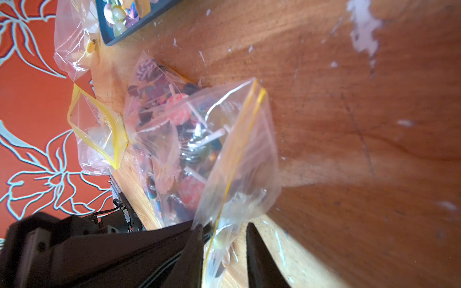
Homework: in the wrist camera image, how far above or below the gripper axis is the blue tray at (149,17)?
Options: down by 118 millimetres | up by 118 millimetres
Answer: up by 118 millimetres
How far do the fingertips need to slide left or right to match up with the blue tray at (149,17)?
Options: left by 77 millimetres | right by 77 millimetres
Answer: left by 77 millimetres
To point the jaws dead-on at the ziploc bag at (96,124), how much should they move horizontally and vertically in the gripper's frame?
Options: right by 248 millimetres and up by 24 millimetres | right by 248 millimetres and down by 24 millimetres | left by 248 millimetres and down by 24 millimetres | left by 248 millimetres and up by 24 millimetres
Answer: left by 248 millimetres and down by 24 millimetres
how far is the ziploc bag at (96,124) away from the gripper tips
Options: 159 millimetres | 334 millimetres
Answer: 334 millimetres
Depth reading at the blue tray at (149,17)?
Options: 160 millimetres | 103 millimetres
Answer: 160 millimetres
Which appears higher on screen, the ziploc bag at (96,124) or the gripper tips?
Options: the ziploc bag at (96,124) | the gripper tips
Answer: the ziploc bag at (96,124)
